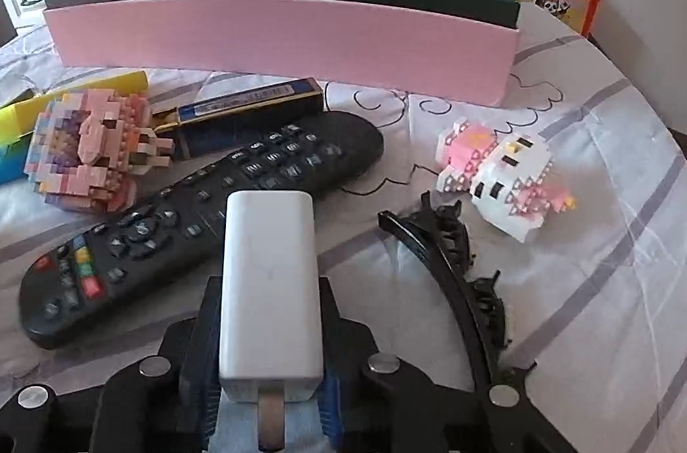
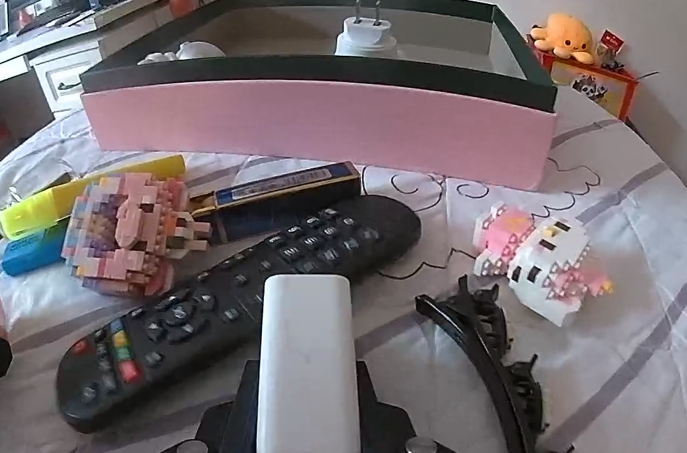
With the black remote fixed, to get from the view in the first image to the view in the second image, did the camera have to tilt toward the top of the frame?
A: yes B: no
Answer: A
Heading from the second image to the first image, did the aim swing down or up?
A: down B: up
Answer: A
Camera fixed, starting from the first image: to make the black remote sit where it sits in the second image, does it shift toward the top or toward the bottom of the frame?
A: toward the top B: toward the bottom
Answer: B
